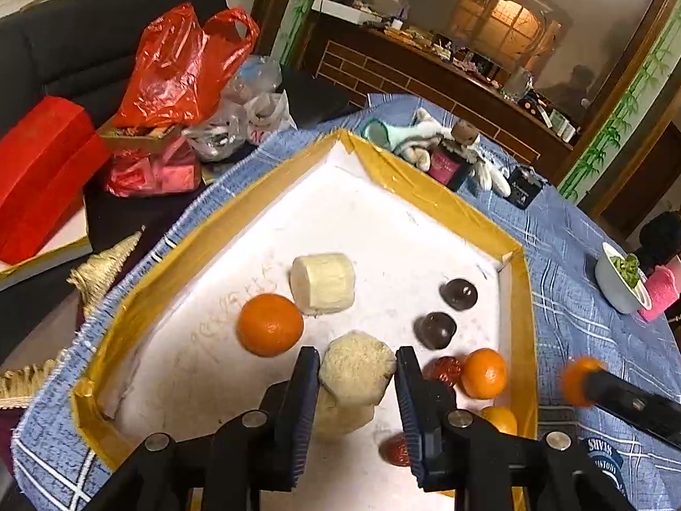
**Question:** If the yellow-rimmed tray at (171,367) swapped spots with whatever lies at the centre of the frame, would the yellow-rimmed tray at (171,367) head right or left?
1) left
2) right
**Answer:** 2)

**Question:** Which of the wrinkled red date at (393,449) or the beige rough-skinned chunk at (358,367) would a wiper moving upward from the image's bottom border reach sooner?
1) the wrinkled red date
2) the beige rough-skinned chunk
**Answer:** 1)

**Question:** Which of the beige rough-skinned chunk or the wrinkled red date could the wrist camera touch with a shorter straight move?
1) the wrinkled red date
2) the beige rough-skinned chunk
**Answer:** 2)

